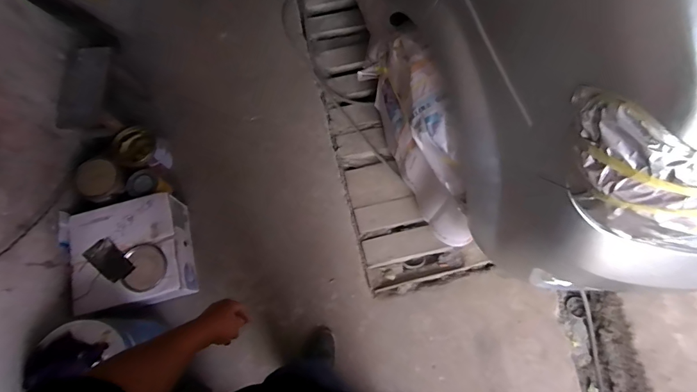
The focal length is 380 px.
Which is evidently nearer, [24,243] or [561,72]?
[561,72]

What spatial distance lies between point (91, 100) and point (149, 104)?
0.188 meters

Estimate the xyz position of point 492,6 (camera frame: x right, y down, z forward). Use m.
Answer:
(0.248, -0.327, 0.650)

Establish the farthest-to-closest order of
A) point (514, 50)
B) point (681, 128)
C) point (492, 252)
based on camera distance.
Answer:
point (492, 252), point (514, 50), point (681, 128)

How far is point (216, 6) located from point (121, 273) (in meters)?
1.244

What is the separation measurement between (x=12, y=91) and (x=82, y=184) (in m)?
0.339

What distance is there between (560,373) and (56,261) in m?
1.657

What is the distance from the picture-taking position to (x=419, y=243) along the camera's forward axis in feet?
4.524

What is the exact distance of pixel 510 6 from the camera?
60.9 centimetres

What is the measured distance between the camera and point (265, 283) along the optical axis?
1348 mm

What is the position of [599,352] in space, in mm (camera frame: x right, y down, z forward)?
(958, 597, 1436)

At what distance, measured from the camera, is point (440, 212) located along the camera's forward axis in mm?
1194

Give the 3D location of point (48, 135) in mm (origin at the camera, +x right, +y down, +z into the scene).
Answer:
(-946, -191, 1188)

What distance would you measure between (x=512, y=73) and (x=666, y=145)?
0.269 m

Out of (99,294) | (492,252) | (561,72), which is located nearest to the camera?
(561,72)

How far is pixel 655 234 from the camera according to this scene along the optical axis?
0.552 m

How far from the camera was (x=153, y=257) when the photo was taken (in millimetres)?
1202

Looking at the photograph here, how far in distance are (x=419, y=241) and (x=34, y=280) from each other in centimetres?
118.9

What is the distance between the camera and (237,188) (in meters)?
1.450

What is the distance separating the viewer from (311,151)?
1503 millimetres

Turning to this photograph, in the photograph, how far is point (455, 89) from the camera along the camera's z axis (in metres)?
0.863

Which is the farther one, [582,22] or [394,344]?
[394,344]

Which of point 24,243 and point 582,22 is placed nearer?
point 582,22
